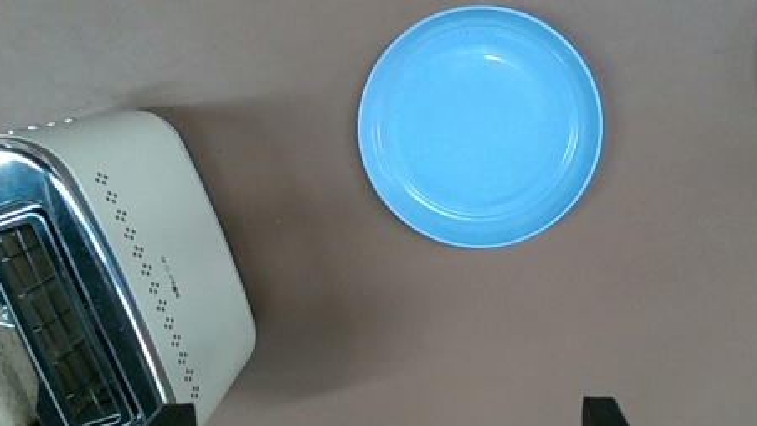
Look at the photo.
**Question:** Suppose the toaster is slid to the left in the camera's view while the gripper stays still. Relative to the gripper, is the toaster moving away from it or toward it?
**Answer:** away from it

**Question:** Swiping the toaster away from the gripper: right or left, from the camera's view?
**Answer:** left

